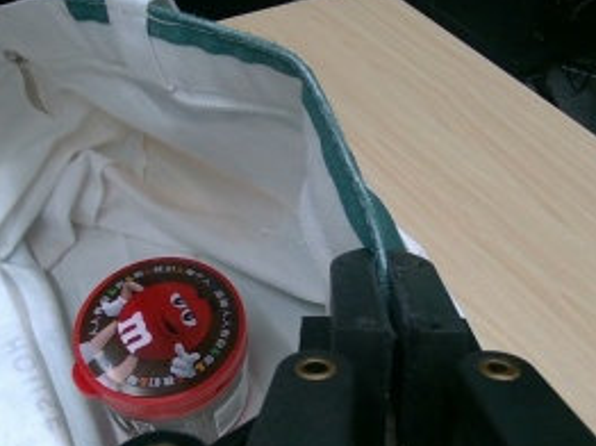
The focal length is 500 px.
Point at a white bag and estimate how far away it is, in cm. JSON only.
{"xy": [114, 135], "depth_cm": 27.8}
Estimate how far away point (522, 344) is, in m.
0.29
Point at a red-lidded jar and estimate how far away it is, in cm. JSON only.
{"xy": [162, 321], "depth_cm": 18.8}
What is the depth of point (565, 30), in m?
1.57
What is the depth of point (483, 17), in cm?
155.8
